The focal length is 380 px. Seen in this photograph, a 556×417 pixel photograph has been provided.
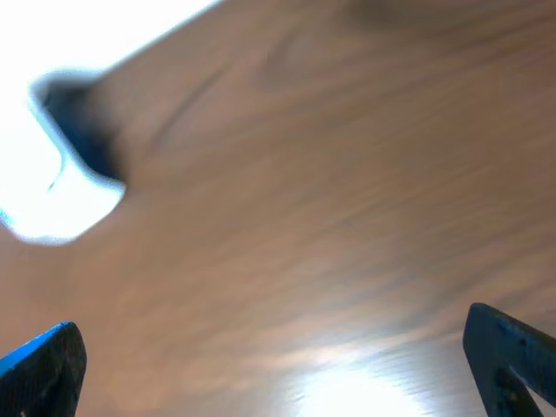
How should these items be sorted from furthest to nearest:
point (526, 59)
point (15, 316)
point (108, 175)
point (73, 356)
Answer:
point (15, 316) → point (108, 175) → point (526, 59) → point (73, 356)

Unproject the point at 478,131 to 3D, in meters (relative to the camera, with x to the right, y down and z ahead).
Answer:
(0.155, -0.059, 0.293)

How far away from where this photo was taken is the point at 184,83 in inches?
14.62

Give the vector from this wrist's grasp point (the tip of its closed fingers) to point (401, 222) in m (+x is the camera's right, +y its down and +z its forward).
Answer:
(0.103, -0.023, 0.213)

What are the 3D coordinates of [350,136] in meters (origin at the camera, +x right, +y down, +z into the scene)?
(0.061, -0.062, 0.322)

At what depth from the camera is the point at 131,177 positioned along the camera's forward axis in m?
0.388

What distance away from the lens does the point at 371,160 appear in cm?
31.7

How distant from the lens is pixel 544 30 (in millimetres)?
282

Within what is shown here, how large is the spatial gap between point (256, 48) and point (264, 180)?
12.5 cm

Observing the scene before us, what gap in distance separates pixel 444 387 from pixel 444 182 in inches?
6.27

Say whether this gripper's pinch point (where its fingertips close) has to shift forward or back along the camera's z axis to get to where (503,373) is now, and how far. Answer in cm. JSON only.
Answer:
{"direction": "back", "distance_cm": 1.9}

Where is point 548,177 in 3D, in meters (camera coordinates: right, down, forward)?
(0.197, -0.022, 0.279)

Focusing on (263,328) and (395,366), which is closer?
(395,366)

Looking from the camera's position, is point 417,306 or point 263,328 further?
point 263,328

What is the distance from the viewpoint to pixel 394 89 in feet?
1.026

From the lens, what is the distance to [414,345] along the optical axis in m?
0.302

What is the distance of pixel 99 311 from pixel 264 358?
19.1 cm

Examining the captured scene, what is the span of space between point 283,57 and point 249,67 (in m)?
0.033

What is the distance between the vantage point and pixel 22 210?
0.345m

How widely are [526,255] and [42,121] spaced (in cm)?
43.5

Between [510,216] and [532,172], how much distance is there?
0.117 ft

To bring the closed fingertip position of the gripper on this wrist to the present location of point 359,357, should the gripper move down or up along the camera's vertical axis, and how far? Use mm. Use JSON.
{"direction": "down", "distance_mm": 89}

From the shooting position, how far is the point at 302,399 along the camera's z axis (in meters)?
0.327

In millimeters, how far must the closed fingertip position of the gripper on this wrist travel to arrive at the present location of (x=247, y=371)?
275

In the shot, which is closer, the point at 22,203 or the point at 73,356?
the point at 73,356

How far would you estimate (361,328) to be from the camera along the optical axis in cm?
31.5

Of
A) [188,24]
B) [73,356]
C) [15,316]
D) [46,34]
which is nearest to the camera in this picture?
[73,356]
